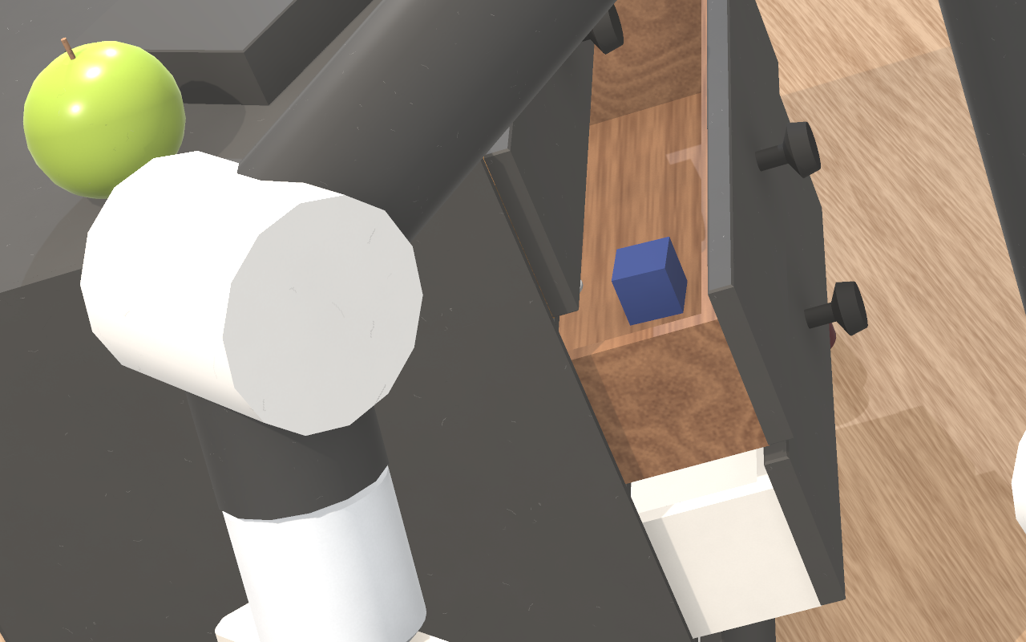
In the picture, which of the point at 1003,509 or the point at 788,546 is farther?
the point at 1003,509

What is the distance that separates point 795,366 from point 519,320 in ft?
0.615

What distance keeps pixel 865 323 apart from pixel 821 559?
166mm

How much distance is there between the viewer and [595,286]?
1554mm

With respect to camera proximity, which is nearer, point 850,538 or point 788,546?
point 788,546

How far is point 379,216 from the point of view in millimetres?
1002

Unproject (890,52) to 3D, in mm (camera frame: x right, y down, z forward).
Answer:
(248, -176, 2048)

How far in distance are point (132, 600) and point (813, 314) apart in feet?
1.207

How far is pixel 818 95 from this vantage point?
6.681 ft

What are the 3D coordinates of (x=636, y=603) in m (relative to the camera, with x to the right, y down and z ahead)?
(0.057, 0.130, 1.438)

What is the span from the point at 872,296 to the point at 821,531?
418mm

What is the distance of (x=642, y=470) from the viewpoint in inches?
55.41

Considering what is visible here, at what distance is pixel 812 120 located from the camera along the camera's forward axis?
6.603ft

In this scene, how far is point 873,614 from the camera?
5.213ft

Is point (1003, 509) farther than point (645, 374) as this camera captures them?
Yes

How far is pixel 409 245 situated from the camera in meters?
1.012

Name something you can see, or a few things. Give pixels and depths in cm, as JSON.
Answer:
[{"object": "block", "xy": [649, 281], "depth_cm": 149.6}]

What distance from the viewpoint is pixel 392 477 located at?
4.607ft
